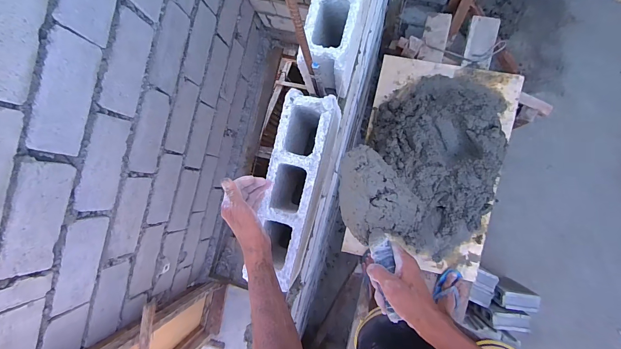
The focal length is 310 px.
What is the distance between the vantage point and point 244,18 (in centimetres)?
208.1

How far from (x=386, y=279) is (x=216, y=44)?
1828mm

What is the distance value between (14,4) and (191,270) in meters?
1.858

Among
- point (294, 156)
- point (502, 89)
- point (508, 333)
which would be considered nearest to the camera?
point (294, 156)

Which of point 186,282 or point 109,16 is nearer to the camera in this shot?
point 109,16

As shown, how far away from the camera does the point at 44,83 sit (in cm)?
92.7

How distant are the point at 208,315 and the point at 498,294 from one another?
207.8 cm

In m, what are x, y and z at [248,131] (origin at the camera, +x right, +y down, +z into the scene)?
(-0.524, -0.356, 2.557)

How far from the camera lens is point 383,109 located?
49.01 inches

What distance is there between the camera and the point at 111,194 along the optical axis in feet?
4.303

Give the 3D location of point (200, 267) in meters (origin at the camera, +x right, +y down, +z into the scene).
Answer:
(-0.852, 0.720, 2.328)

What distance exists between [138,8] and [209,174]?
1.129 m

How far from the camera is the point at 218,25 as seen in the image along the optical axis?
181.0 centimetres

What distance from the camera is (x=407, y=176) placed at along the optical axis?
3.704ft

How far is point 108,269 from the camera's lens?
4.648 ft

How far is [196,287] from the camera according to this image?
7.695 feet

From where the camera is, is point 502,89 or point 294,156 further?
point 502,89

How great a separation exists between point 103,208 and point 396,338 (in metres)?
1.265

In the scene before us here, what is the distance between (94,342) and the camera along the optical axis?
147.3cm

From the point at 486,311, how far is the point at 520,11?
190.9 cm

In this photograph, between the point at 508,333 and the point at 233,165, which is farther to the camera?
the point at 233,165

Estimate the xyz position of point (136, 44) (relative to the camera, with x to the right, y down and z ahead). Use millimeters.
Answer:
(-715, -531, 1248)

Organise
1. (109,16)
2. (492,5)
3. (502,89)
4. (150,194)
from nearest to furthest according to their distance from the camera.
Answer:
(109,16) < (502,89) < (150,194) < (492,5)
